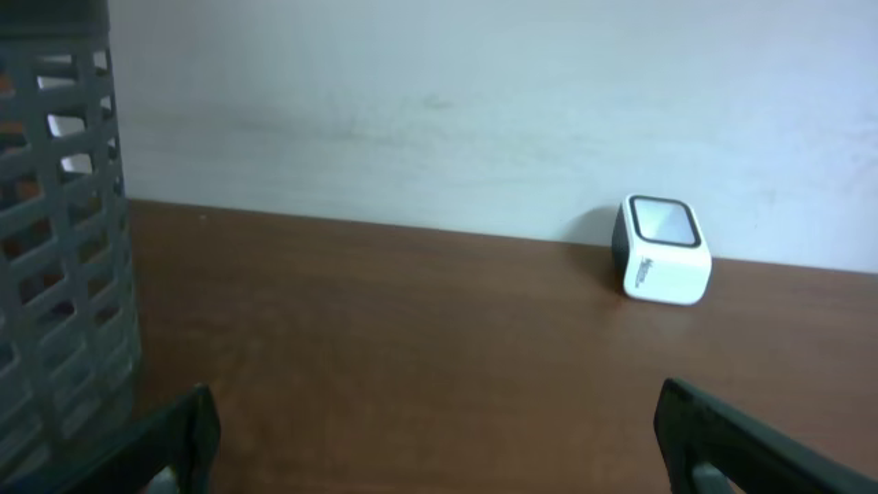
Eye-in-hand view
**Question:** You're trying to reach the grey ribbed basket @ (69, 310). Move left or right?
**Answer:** Left.

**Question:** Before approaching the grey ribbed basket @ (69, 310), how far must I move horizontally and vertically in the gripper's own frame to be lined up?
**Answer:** Left 20cm, then down 6cm.

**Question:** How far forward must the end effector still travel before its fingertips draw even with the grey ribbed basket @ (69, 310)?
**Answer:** 13cm.

